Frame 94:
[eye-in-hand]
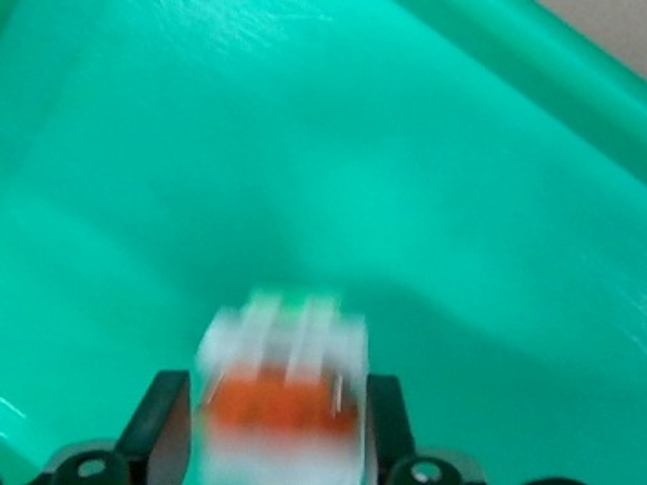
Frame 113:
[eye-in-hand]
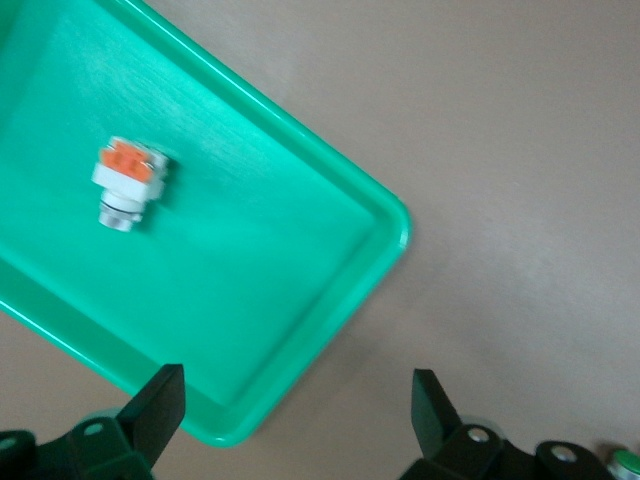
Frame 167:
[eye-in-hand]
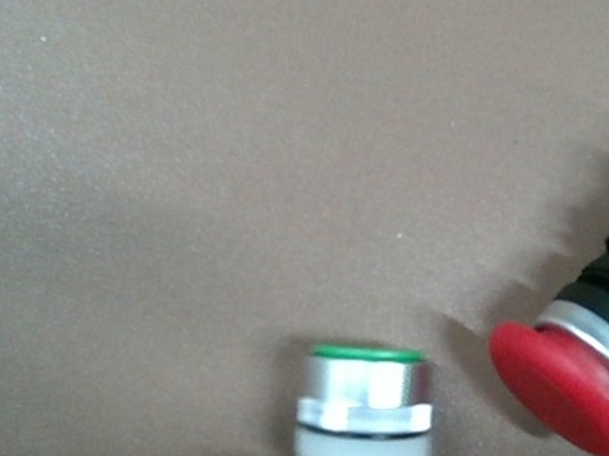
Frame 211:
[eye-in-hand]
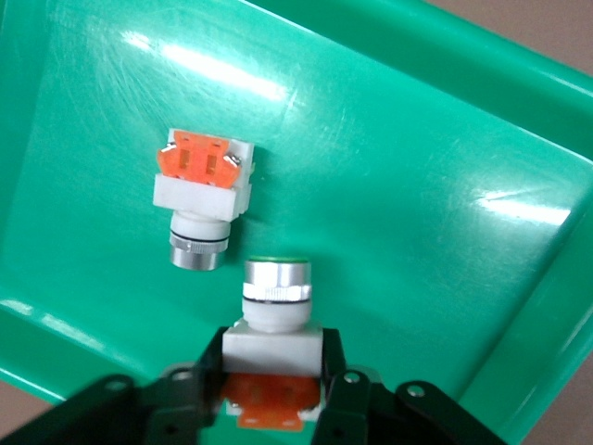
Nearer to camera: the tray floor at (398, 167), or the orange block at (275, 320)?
The orange block
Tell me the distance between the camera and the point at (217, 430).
About 8.2 in
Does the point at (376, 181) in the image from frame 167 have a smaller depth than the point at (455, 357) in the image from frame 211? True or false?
True
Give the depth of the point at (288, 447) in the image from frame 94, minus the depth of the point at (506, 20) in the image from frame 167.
-0.9 in
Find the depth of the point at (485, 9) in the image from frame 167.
About 6.6 in
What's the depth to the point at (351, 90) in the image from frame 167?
About 6.4 in
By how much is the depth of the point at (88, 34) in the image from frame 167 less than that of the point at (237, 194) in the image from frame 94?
2.3 in
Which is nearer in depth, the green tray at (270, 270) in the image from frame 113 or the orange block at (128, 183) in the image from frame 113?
The orange block
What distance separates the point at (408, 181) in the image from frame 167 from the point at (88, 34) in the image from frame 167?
About 3.1 in
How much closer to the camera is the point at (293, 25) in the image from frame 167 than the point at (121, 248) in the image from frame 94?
2.7 in
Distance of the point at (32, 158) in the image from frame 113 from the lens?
About 11.6 in
